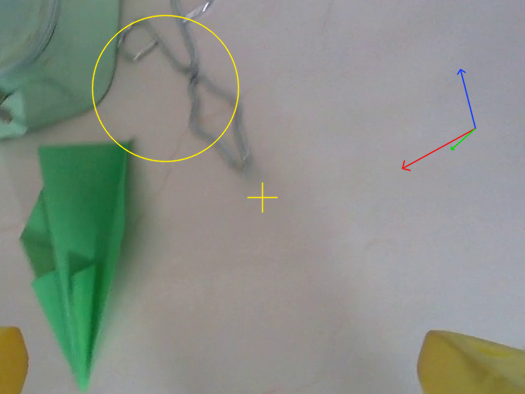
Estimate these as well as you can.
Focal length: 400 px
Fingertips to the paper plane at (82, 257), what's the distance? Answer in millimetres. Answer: 250mm in a straight line.
